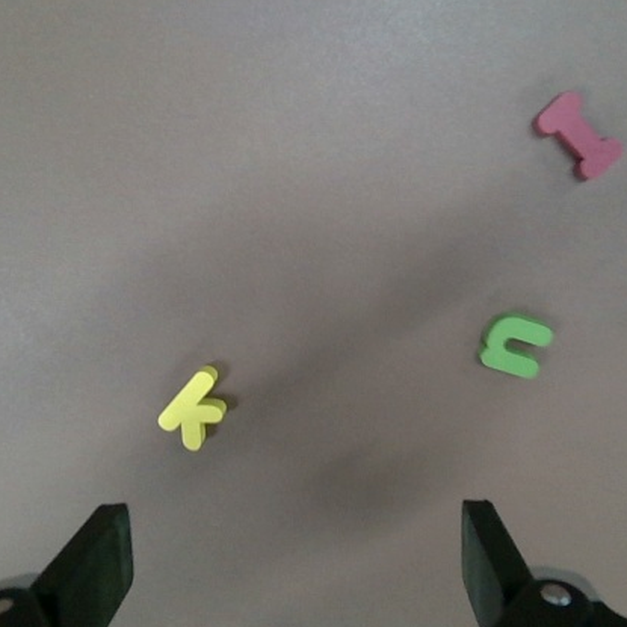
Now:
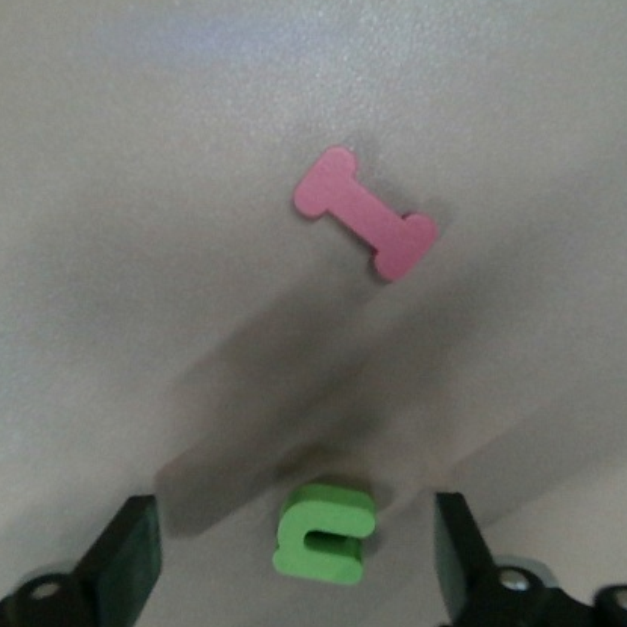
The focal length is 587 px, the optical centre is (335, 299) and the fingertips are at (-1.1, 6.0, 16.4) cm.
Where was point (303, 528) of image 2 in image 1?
[504, 335]
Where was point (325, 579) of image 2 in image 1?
[514, 373]
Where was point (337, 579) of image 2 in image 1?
[521, 374]
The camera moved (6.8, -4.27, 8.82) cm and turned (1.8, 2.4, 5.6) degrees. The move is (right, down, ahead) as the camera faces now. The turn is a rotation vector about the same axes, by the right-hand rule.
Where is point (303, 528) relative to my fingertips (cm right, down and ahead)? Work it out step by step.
In image 1: (504, 335)
Lens distortion: small
Without the rotation = (504, 335) rotated by (-1.8, -2.4, -5.6) degrees = (482, 338)
Parallax in y = 338 − 528 = -190 px
Pixels from centre = 338 − 299 = 39 px
Depth = (focal length × move down − pixels from centre × move ahead) ÷ parallax = (587 × (-4.27) − 39 × 8.82) ÷ (-190) = (-2506.49 − 343.98) ÷ (-190) = -2850.47 ÷ (-190) = 15.0 cm
Right of the camera = (x − centre x) × depth ÷ focal length = (303 − 335) × 15.0 ÷ 587 = -0.8 cm
Down from the camera = (y − centre y) × depth ÷ focal length = (528 − 299) × 15.0 ÷ 587 = 5.9 cm
Offset = (right, down, depth) − fingertips = (-0.8, 5.9, 15.0) − (-1.1, 6.0, 16.4) = (0.3, -0.1, -1.4) cm
If I closed now, would that point be between the fingertips? yes
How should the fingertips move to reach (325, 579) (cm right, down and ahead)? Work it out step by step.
In image 1: (514, 373)
Lens distortion: small
Without the rotation = (514, 373) rotated by (-1.8, -2.4, -5.6) degrees = (495, 374)
Parallax in y = 374 − 579 = -205 px
Pixels from centre = 374 − 299 = 75 px
Depth = (focal length × move down − pixels from centre × move ahead) ÷ parallax = (587 × (-4.27) − 75 × 8.82) ÷ (-205) = (-2506.49 − 661.5) ÷ (-205) = -3167.99 ÷ (-205) = 15.5 cm
Right of the camera = (x − centre x) × depth ÷ focal length = (325 − 335) × 15.5 ÷ 587 = -0.3 cm
Down from the camera = (y − centre y) × depth ÷ focal length = (579 − 299) × 15.5 ÷ 587 = 7.4 cm
Offset = (right, down, depth) − fingertips = (-0.3, 7.4, 15.5) − (-1.1, 6.0, 16.4) = (0.8, 1.4, -0.9) cm
If I closed now, would that point be between the fingertips? maybe
